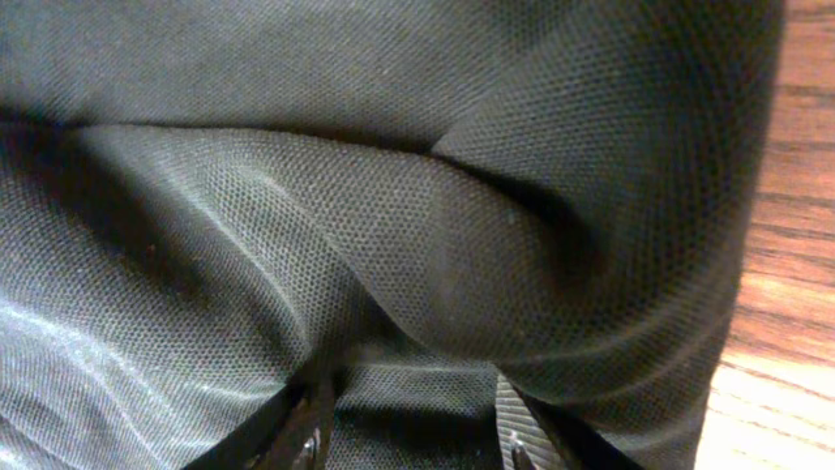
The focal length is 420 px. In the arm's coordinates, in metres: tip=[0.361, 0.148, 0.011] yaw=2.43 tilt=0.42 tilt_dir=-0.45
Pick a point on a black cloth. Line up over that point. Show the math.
Black cloth: at (412, 189)
Going straight down, the gripper lands at: (413, 387)
Offset right in the image ≈ -0.003 m
Offset up in the image ≈ 0.046 m
Image right, in the arm's axes = (cos(yaw), sin(yaw)) = (cos(2.43), sin(2.43)) = (-0.757, 0.653)
Image up, in the arm's axes = (-sin(yaw), cos(yaw)) = (-0.653, -0.757)
Move = offset right * image right + offset up * image up = -0.003 * (-0.757, 0.653) + 0.046 * (-0.653, -0.757) = (-0.028, -0.037) m
Target = tip + move = (0.361, 0.148) + (-0.028, -0.037) = (0.333, 0.111) m
Length of the move = sqrt((-0.028)^2 + (-0.037)^2) = 0.046 m
Lined up before moving (within 0.02 m)? 0.046 >= 0.02, so no
